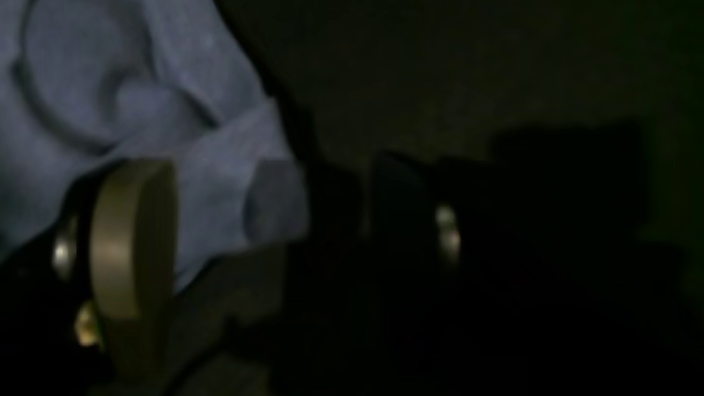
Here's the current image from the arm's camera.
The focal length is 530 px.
Input: Measure how far the surface at (x=166, y=102) and the t-shirt near (x=34, y=65) are from each other.
Output: 5.6 cm
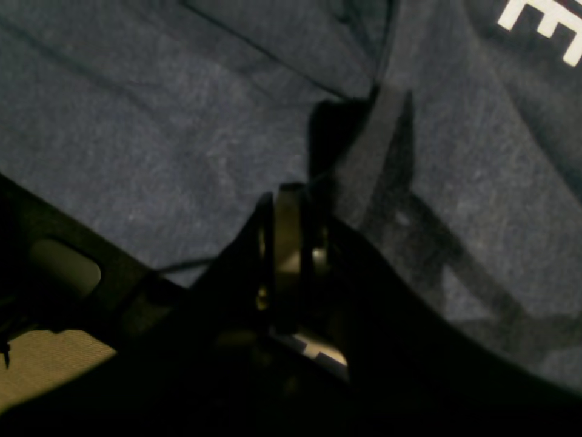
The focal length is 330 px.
Input: Measure how far the surface at (x=225, y=40) and the t-shirt near (x=374, y=133) are from each other.
Output: 7.8 cm
